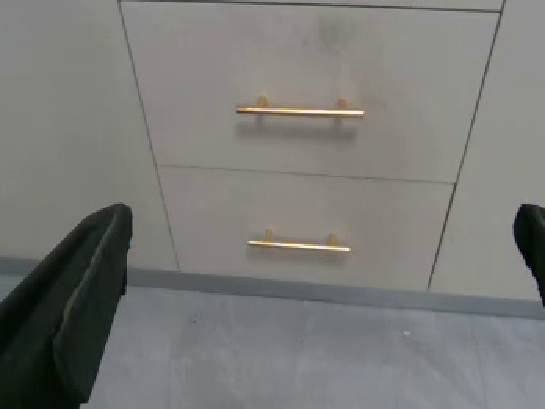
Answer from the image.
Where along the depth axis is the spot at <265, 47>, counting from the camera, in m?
0.615 metres
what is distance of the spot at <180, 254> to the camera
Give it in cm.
91.4 centimetres
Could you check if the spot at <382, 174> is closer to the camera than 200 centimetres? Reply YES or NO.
YES
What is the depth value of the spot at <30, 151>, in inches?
30.7 inches
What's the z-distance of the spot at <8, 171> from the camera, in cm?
81.8 centimetres
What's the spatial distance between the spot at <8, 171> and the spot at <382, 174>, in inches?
22.7 inches
